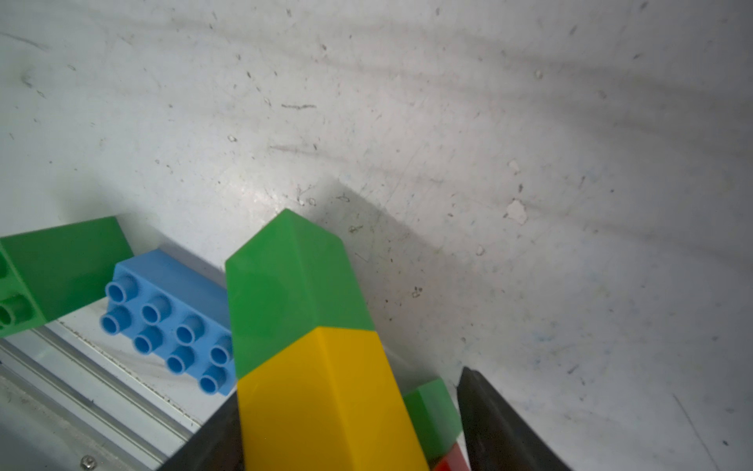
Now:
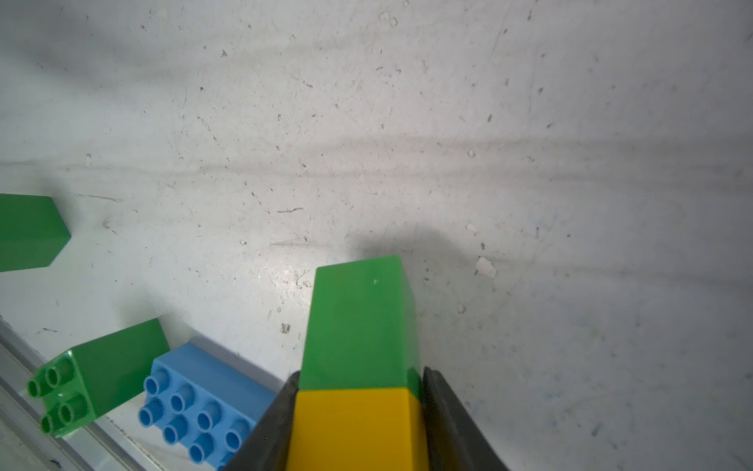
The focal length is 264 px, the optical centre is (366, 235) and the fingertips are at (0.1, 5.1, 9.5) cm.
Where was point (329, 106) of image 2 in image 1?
out of view
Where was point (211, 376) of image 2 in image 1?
[190, 289]
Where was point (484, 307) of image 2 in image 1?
[503, 252]
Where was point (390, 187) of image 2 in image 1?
[431, 99]
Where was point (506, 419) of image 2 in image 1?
[496, 355]
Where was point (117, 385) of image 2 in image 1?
[69, 288]
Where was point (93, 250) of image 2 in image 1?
[11, 115]
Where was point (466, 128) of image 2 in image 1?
[541, 37]
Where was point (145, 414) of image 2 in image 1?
[109, 321]
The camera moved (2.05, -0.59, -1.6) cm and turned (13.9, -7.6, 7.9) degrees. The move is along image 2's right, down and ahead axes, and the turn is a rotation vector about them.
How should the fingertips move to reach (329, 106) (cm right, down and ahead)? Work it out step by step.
Same point in image 1: out of view, so can't triangulate
Estimated depth ≈ 11.9 cm
Right of the camera ≈ -1.6 cm
Down from the camera ≈ -5.4 cm
Offset = (right, down, depth) − fingertips = (-1.6, -5.4, 11.9) − (0.1, 5.1, 9.5) = (-1.7, -10.5, 2.4) cm
Between the fingers? no
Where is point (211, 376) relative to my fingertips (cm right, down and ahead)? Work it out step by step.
Same point in image 1: (190, 289)
Lens distortion: small
Corrected for the turn = (190, 289) rotated by (-13.9, 7.6, -7.9) degrees = (237, 376)
Shift in x = 237 − 211 = 26 px
Pixels from centre = 237 − 366 = -129 px
Depth = (focal length × move right − pixels from centre × move ahead) / shift = (264 × 2.05 − (-129) × (-1.6)) / 26 = (541.2 − 206.4) / 26 = 334.8 / 26 = 12.9 cm
Right of the camera ≈ -7.6 cm
Down from the camera ≈ 6.4 cm
Offset = (right, down, depth) − fingertips = (-7.6, 6.4, 12.9) − (0.1, 5.1, 9.5) = (-7.7, 1.3, 3.4) cm
Between the fingers? no
